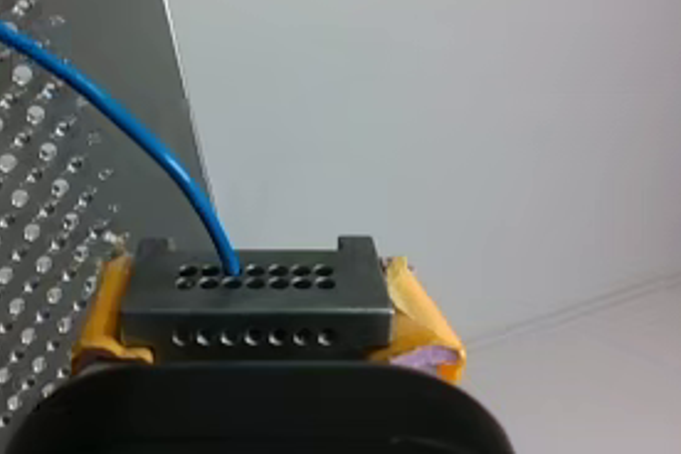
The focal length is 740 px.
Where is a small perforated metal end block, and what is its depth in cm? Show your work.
Position in the image: (302, 309)
Endpoints: (124, 298), (388, 298)
Size in the image = 388 − 124 = 264 px
Actual size ≈ 4.0 cm
Depth = focal length × actual size / size in the image = 740 × 4.0 / 264 = 11.2 cm
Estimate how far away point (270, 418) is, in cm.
7.8
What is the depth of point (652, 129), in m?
1.298
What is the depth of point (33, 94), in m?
0.352
